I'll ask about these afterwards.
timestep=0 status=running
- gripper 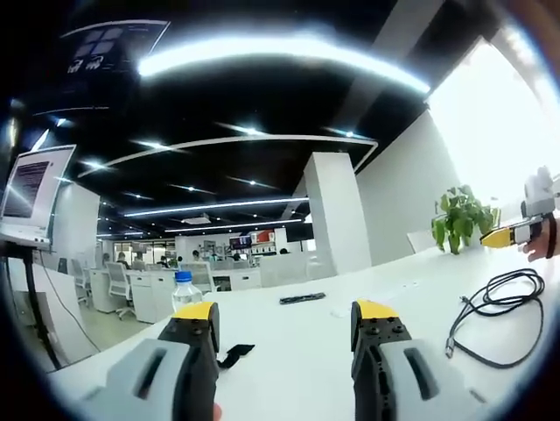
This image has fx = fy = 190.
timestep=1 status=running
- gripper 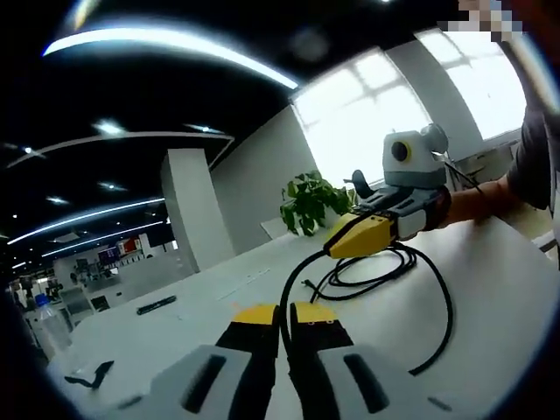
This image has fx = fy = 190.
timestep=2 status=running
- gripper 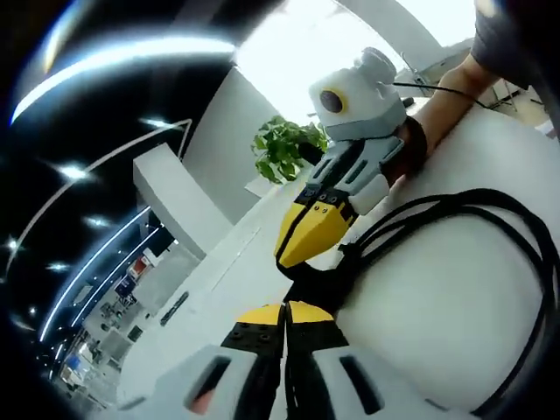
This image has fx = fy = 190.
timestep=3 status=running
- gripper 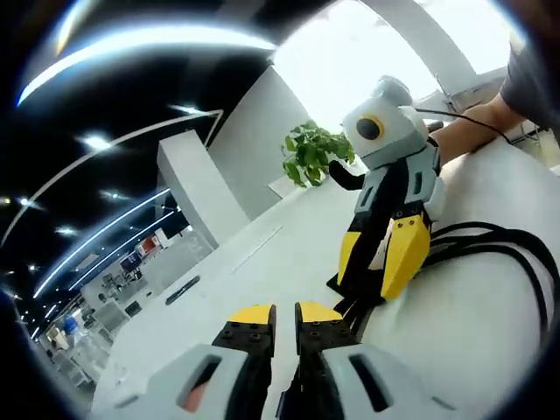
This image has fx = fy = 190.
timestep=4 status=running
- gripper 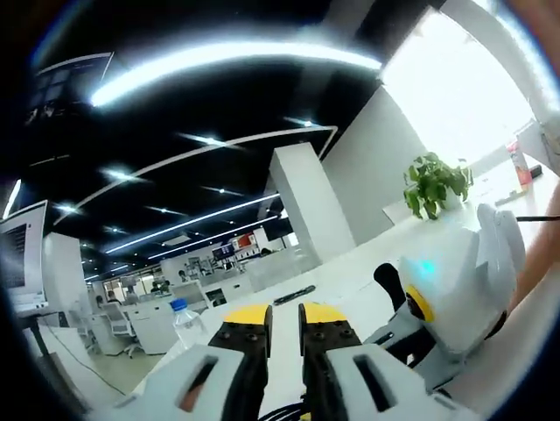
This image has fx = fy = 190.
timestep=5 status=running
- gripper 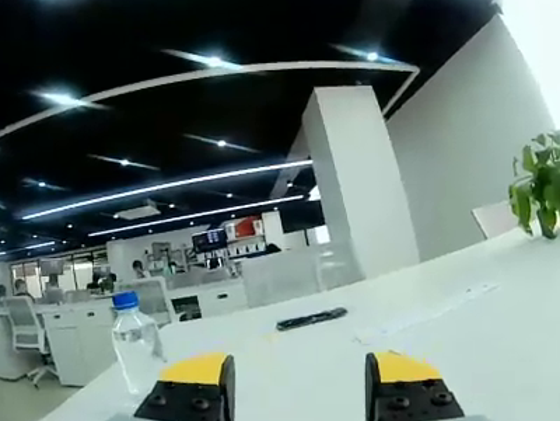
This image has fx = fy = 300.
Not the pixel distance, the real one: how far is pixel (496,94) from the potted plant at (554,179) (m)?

2.20 metres

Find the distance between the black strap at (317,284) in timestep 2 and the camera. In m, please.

0.13 metres

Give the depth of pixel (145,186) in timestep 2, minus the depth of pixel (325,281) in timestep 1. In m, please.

2.04 metres

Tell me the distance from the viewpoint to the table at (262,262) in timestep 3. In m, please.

0.35 metres

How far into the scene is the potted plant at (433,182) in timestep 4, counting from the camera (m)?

0.65 metres

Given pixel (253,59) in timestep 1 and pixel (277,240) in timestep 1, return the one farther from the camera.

pixel (253,59) in timestep 1

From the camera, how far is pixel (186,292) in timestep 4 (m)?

1.88 metres

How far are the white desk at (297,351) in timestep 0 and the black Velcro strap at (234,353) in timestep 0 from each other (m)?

0.10 metres

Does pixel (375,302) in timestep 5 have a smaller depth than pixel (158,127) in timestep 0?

yes

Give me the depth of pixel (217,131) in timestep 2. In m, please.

2.89 metres

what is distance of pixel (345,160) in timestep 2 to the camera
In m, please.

0.15 metres

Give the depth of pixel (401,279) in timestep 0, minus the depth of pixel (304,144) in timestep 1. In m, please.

-2.07 metres

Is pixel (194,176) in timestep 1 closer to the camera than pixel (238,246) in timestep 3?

no

